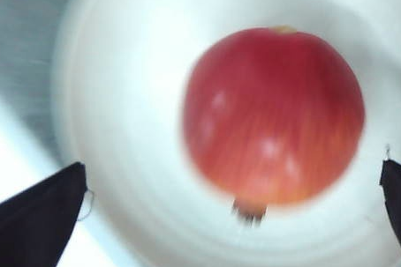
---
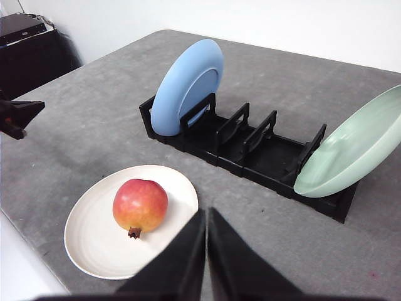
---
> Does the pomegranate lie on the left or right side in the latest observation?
Left
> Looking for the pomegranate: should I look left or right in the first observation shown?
Right
